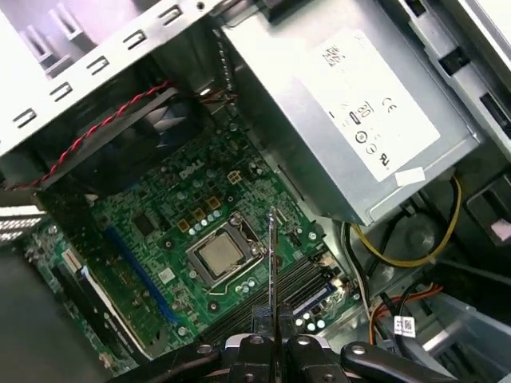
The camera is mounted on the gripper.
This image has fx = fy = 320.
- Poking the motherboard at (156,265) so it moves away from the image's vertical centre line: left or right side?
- Right
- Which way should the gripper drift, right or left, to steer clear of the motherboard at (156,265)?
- Right
